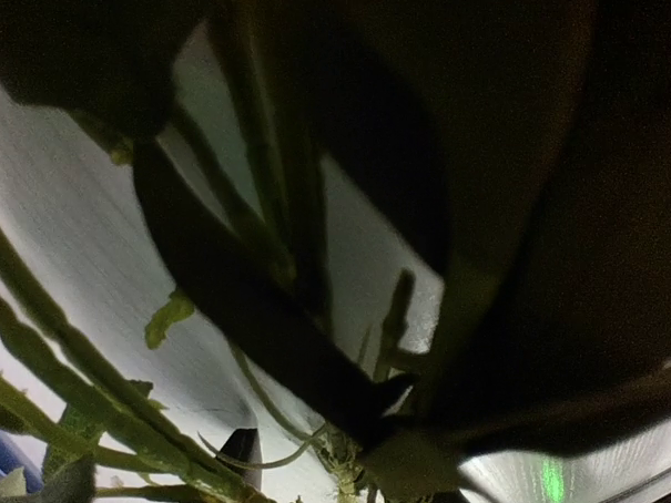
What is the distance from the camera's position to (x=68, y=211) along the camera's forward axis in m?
0.058

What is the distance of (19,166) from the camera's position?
5.2 centimetres

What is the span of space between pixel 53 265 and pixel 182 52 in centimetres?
5.4

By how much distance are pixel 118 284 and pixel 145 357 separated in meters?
0.022

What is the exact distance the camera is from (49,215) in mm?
58

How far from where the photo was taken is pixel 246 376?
0.082 meters

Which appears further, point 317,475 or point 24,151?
point 317,475

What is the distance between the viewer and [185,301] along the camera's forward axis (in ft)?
0.231

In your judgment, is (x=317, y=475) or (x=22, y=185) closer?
(x=22, y=185)

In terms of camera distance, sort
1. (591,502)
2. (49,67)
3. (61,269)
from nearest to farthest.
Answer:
(49,67)
(61,269)
(591,502)

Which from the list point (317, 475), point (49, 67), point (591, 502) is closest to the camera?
point (49, 67)

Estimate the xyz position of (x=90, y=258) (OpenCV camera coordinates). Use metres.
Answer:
(-0.049, 0.001, 0.065)

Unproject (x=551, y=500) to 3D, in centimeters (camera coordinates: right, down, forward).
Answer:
(10.3, 11.6, 13.4)

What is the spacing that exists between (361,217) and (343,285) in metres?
0.013

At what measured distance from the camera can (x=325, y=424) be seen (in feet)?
0.299

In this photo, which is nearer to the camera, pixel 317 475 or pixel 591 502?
pixel 317 475

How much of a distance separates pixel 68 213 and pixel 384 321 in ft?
0.212

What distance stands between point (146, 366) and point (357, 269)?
5.7cm

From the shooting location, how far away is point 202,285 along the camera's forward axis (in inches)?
2.69

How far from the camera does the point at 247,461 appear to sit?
0.276 feet

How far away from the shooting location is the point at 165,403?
9.1 cm

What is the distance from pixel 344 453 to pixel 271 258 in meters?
0.065

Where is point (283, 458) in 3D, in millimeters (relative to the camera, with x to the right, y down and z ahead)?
(-15, 62, 102)
